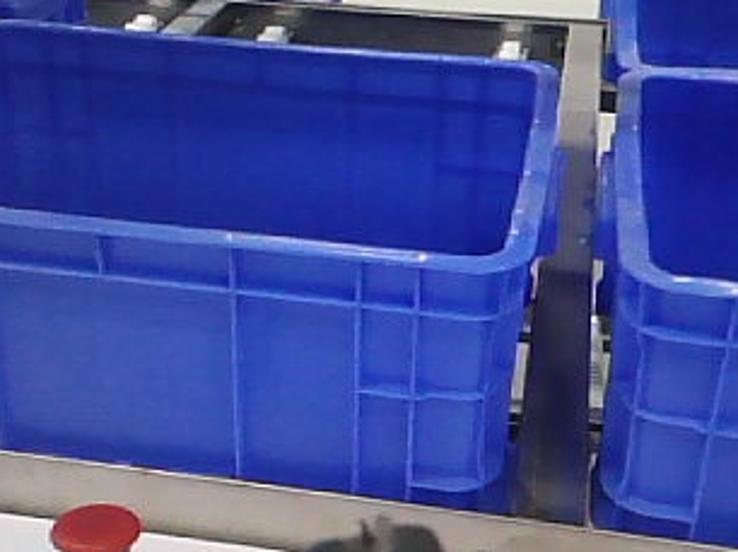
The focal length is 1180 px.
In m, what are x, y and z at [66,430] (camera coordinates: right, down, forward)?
(-0.166, 0.085, 0.650)

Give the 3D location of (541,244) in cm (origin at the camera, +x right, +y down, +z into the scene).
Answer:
(8.4, -1.5, 57.9)

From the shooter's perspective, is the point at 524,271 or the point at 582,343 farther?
the point at 582,343

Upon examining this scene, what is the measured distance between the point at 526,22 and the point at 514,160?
2.257ft

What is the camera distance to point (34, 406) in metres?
0.645

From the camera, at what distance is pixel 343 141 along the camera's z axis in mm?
859

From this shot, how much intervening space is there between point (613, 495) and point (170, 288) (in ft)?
0.818

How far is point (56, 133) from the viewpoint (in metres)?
0.896

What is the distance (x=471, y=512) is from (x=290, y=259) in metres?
0.170

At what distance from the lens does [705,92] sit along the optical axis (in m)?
0.795

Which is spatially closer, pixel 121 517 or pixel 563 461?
pixel 121 517

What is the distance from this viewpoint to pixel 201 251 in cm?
57.7

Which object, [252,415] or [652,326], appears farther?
[252,415]

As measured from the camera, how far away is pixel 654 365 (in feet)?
1.846

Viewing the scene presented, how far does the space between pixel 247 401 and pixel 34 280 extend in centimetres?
12.4

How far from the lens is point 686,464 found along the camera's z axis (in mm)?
585

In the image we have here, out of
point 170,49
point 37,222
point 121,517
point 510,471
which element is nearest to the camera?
point 121,517

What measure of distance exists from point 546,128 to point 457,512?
0.238 meters

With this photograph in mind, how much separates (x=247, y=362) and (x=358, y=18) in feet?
3.142

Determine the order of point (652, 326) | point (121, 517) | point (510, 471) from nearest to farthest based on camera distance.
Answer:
point (121, 517), point (652, 326), point (510, 471)

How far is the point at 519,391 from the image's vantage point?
0.709 metres

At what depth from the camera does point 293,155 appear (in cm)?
87.1

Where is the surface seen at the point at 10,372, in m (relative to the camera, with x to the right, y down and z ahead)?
(-0.193, 0.052, 0.637)
